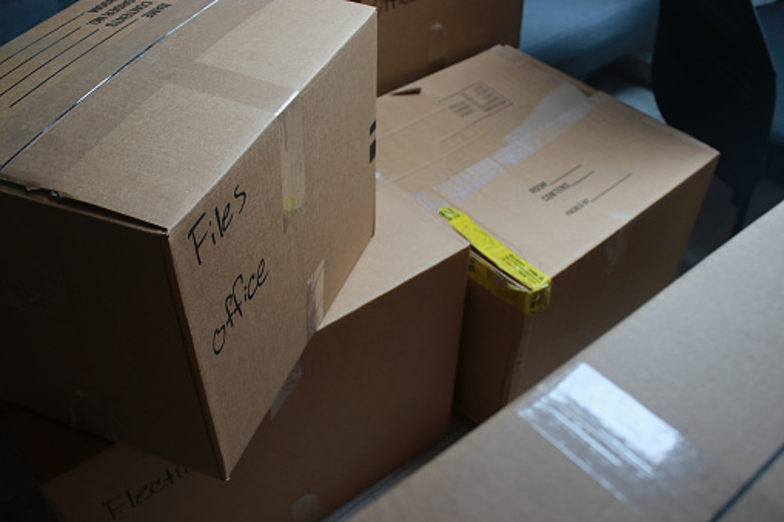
The camera sees the cardboard box at (544, 207) at a depth of 153 cm.
Point (478, 45) is farther from the camera than point (130, 23) by 74 cm.
The distance from the cardboard box at (544, 207) to point (130, 23) is 65 cm.
Weighing point (239, 19) against point (405, 251) for camera distance, the nearer is point (239, 19).
Point (405, 251) lies at a distance from point (478, 45) of about 64 cm.
